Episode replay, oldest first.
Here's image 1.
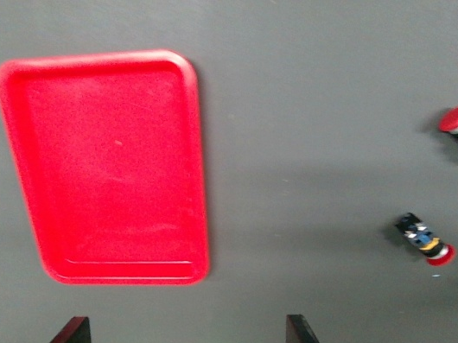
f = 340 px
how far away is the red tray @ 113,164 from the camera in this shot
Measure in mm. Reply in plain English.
Approximately 489 millimetres.
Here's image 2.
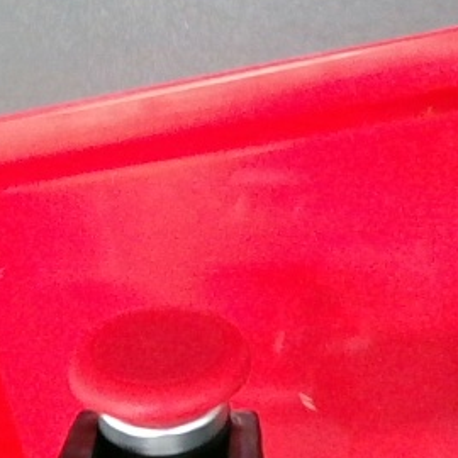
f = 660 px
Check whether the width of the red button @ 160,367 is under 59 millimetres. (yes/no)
Yes.
